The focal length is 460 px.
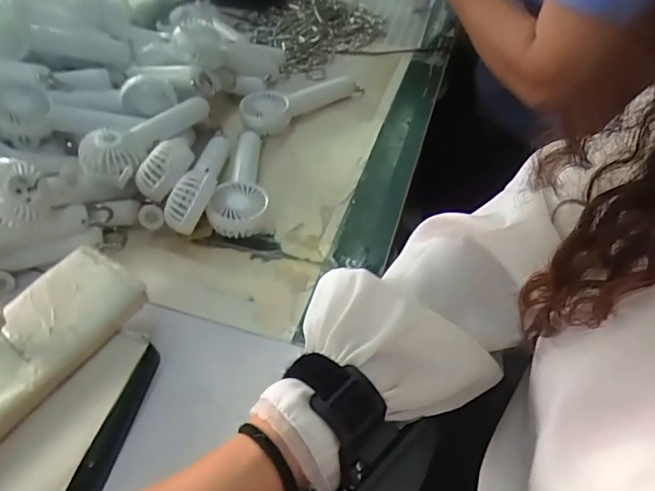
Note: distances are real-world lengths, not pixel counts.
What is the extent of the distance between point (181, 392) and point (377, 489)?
17.1cm

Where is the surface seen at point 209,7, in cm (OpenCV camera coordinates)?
(-18.4, -37.0, 72.5)

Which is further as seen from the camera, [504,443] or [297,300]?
[297,300]

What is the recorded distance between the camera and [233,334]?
1.253ft

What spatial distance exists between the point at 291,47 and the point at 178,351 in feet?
1.54

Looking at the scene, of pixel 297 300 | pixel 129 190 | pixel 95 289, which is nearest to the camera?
pixel 95 289

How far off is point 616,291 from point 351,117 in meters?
0.41

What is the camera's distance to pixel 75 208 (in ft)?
1.38

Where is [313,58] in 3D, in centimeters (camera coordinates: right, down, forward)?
(-2.0, -26.4, 65.6)

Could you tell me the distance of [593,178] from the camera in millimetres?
215

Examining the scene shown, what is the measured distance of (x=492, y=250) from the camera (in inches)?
11.80

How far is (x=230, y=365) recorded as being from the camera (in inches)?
14.32

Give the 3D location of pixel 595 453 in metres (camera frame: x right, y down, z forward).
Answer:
(0.122, 0.095, 0.211)

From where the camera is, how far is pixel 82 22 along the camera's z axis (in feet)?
1.77

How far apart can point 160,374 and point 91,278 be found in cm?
9.1

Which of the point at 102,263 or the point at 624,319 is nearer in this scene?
the point at 624,319

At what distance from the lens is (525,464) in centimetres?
29.2

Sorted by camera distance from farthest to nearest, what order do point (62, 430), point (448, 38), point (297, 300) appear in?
point (448, 38)
point (297, 300)
point (62, 430)

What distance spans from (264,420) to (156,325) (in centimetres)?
17.9

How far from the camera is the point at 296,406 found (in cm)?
24.6

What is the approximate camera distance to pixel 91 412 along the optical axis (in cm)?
31.1

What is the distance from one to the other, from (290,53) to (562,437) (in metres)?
0.58

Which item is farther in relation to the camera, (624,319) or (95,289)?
(95,289)
